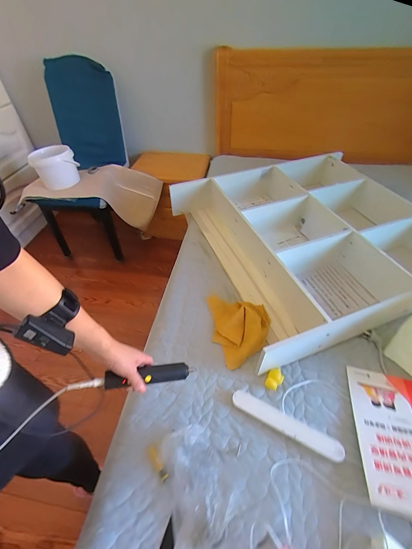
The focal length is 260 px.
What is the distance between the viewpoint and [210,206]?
1.06m

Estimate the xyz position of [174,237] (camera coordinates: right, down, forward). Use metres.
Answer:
(-0.205, -0.239, 1.675)

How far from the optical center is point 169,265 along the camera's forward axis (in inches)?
60.37

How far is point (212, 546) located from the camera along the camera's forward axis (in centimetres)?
45.3

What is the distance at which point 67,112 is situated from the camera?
1.42 metres

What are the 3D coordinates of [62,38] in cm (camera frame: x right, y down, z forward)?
(-68.4, -112.9, 123.1)

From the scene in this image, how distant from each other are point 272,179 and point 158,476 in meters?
1.09

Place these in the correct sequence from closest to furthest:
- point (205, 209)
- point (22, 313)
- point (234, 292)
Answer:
1. point (22, 313)
2. point (234, 292)
3. point (205, 209)

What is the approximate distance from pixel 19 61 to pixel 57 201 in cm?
83.9

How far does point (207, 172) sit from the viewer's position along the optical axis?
1568 millimetres

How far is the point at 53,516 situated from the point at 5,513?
150 mm

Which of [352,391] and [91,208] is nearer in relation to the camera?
[352,391]

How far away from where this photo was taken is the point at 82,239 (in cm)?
180.9

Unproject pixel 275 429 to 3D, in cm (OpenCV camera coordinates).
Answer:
(15.8, 35.3, 58.7)

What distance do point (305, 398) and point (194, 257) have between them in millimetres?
586

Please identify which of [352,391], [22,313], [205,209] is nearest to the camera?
[22,313]

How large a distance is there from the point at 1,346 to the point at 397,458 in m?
0.77

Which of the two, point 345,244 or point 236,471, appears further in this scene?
point 345,244

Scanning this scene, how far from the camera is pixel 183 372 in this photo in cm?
52.9

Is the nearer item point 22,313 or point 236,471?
point 22,313

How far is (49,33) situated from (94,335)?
1.60m

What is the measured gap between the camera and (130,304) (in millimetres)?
1386

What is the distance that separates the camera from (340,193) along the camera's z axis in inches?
42.49
